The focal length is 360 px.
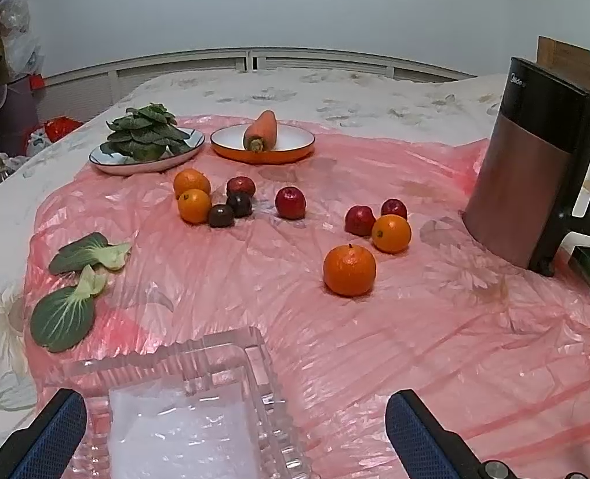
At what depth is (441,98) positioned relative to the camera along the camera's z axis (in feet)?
3.827

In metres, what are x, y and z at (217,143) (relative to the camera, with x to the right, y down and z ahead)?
(-0.116, -0.151, 0.533)

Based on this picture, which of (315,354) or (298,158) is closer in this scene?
(315,354)

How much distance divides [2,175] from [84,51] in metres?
0.981

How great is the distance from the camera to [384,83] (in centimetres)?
129.6

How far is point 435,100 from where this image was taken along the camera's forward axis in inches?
45.20

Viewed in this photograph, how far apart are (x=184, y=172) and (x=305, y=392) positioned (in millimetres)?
286

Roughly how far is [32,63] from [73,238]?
81.87 inches

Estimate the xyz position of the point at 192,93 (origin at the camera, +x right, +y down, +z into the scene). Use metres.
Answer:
(-0.286, -0.444, 0.968)

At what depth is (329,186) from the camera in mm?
455

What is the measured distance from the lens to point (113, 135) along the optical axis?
468mm

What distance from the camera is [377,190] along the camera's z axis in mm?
459

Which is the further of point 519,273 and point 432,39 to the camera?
point 432,39

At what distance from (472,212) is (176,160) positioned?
0.417 metres

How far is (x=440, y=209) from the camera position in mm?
443

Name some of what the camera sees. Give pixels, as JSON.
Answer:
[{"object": "glass tray", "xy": [184, 455]}]

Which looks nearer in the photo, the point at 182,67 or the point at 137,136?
the point at 137,136

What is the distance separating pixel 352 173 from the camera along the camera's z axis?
497 mm
